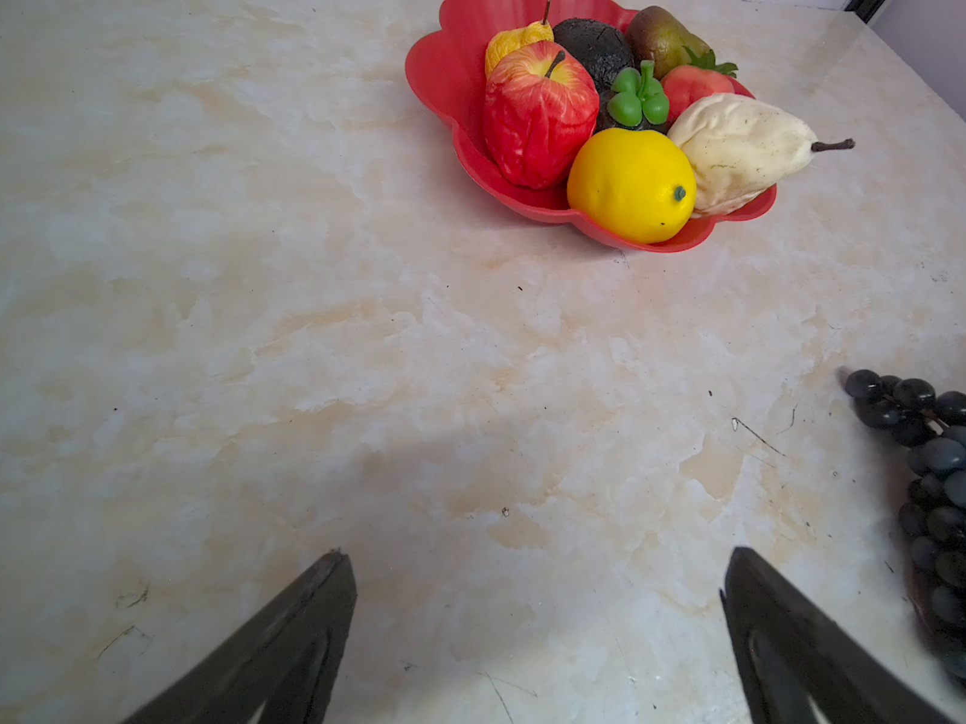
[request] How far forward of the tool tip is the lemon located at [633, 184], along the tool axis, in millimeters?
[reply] ~163 mm.
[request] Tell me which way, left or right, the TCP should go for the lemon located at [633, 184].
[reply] Right.
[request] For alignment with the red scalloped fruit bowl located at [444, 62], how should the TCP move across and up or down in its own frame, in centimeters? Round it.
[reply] 6 cm left; 12 cm up.
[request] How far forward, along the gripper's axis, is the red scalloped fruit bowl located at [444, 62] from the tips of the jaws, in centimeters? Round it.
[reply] ~25 cm.
